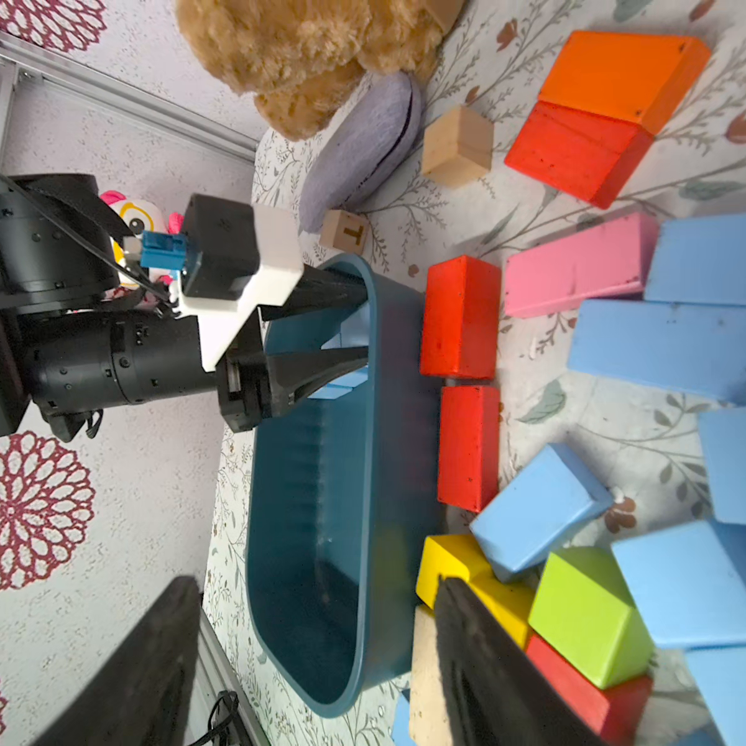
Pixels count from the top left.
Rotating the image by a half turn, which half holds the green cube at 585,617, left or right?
left
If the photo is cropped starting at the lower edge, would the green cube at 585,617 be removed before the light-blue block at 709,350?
yes
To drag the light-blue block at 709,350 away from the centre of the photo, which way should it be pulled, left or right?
right
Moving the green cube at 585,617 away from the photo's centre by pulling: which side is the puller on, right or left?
right
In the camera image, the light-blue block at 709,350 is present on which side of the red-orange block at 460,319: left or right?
right
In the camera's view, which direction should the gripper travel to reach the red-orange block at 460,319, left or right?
right
